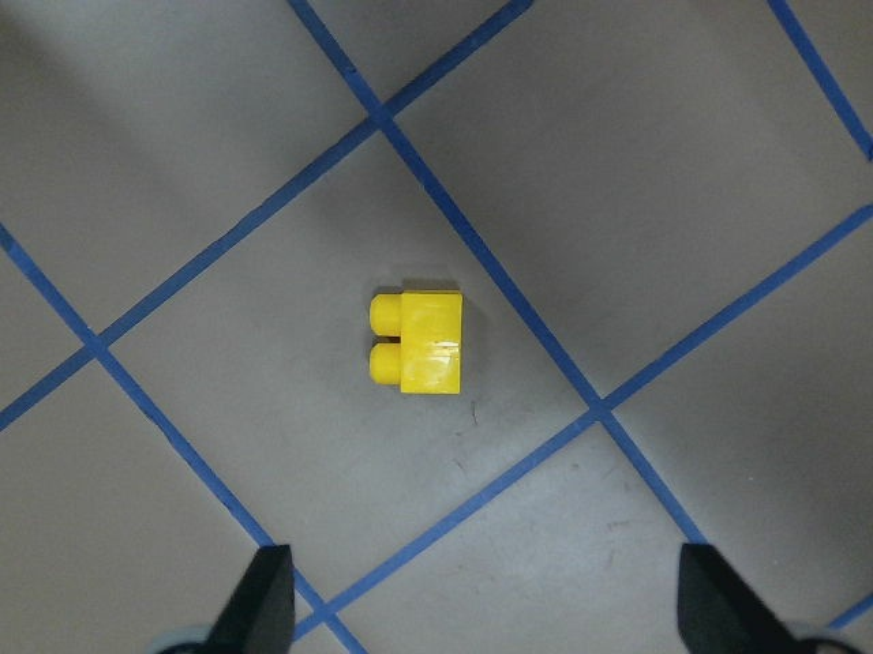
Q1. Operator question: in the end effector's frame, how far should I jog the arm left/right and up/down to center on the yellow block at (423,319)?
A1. left 24 mm and up 38 mm

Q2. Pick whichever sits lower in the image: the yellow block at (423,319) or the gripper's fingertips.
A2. the gripper's fingertips

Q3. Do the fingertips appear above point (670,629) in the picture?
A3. yes

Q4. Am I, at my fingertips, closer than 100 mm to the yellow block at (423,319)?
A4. no

